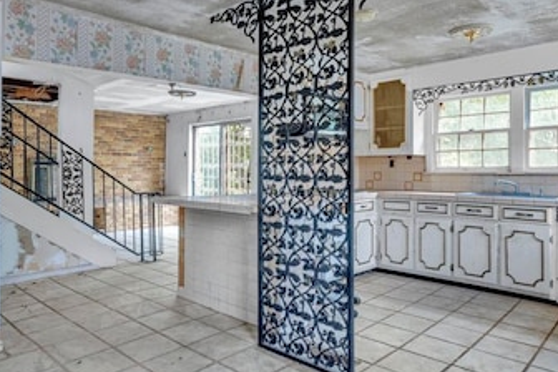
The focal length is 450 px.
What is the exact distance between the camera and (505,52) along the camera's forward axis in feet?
15.0

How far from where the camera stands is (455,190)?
5061 millimetres

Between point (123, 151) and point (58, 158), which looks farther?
point (123, 151)

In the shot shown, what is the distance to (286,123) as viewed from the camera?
9.30 feet

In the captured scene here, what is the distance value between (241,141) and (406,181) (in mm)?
3980

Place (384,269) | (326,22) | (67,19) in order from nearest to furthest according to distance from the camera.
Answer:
(326,22) < (67,19) < (384,269)

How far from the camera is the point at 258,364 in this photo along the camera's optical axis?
2701 mm

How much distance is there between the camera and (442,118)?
5197 millimetres

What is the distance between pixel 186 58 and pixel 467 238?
3101 mm

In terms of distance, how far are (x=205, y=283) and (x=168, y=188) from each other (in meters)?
6.22

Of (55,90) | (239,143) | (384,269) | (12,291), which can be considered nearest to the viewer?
(12,291)

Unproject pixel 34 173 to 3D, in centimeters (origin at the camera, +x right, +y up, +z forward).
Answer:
(-400, 22, 714)

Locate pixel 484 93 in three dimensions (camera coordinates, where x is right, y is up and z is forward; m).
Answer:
(2.17, 0.99, 4.85)

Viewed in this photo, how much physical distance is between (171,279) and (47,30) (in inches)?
102

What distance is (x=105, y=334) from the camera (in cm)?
308

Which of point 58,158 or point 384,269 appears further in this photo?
point 58,158

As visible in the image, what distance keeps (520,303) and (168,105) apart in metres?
6.55

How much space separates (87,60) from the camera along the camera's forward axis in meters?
3.33

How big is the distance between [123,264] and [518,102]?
4578mm

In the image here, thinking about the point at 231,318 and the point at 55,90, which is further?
the point at 55,90

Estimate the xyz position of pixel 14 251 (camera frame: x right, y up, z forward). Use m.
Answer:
(-2.63, -0.64, 4.36)

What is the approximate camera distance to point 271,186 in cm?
296

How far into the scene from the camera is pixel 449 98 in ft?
16.8
